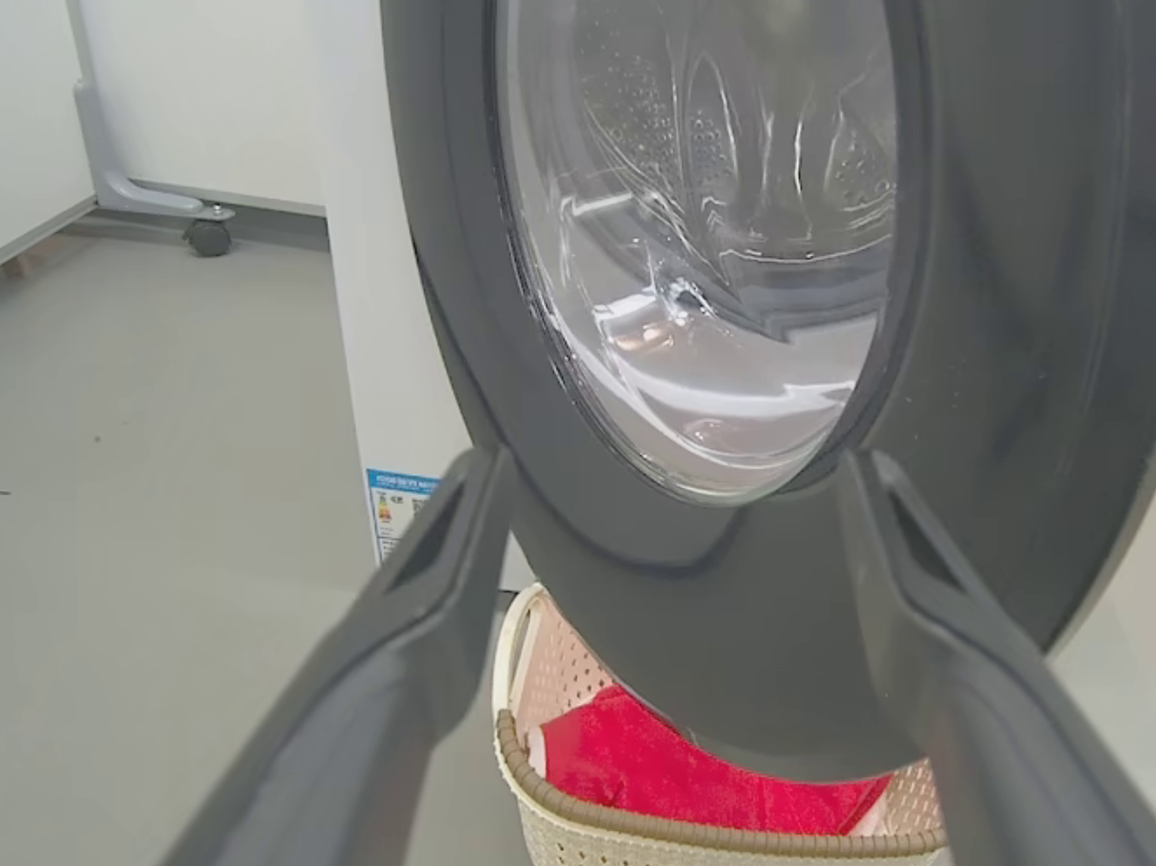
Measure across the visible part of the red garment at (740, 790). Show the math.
Real size ≈ 19.3 cm
Endpoints: (546, 724), (851, 828)
Apparent size = √((851 − 546)² + (828 − 724)²) = 322 px
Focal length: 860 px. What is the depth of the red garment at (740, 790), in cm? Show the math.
Distance = focal length × real size / apparent size = 860 × 19.3 / 322 = 51.5 cm
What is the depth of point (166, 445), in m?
0.867
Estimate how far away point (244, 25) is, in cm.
108.3
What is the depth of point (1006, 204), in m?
0.167
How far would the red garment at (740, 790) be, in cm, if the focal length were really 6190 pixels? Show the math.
Distance = focal length × real size / apparent size = 6190 × 19.3 / 322 = 371.0 cm
